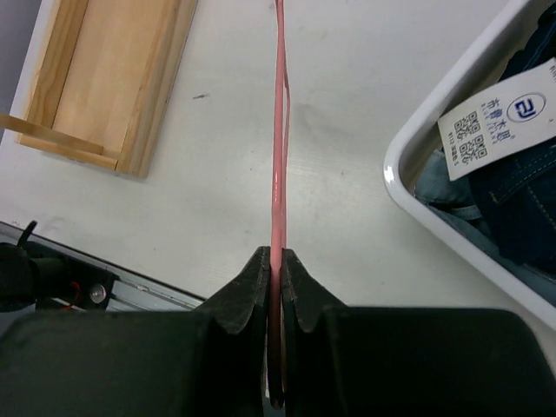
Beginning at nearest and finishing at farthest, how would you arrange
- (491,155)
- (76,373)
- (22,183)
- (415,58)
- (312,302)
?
(76,373) < (312,302) < (491,155) < (415,58) < (22,183)

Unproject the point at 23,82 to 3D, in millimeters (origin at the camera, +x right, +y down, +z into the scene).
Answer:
(-488, -240, 653)

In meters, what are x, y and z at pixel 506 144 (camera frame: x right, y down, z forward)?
(0.159, -0.043, 0.234)

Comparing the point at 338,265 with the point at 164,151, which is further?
the point at 164,151

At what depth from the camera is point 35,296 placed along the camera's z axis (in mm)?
491

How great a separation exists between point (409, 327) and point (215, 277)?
0.477 metres

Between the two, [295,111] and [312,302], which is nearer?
[312,302]

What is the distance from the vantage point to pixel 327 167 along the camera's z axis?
1.505 ft

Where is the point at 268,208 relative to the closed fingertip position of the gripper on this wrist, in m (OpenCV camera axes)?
(-0.007, -0.018, 0.328)

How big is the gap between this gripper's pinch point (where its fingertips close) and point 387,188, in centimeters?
15.6

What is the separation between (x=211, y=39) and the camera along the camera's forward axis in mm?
534

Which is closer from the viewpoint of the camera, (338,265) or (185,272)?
(338,265)

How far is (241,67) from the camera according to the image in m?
0.513

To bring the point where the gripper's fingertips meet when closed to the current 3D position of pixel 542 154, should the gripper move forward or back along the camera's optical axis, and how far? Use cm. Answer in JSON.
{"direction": "forward", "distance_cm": 6.4}

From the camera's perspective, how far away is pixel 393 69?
44.6 centimetres

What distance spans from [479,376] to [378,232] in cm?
41.7

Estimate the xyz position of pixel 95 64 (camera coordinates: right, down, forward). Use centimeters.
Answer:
(-31.5, -24.9, 59.2)

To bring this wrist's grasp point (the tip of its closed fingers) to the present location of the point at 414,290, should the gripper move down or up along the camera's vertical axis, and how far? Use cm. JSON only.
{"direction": "down", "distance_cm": 8.2}

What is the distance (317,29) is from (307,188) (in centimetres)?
22.9

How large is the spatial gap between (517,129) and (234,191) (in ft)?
1.139

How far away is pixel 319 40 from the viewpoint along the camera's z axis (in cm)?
48.1

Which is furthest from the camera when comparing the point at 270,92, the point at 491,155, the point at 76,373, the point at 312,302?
the point at 270,92

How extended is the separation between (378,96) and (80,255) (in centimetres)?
52.7

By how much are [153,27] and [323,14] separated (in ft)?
0.932

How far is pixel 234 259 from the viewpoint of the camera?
19.08 inches

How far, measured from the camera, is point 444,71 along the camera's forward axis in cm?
42.7

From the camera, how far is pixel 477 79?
28.8cm
